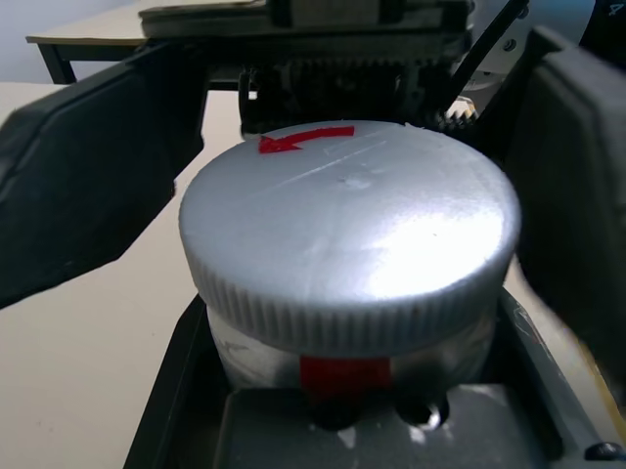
* **the ribbed cap near x=350, y=249 camera distance:** 2.4 inches
* **the point at x=268, y=348 observed depth:** 2.5 inches
* **nearest to cam (the point at x=214, y=352|the point at x=621, y=205):** the point at x=621, y=205
* **sensor-to-point at x=83, y=85 distance:** 3.1 inches
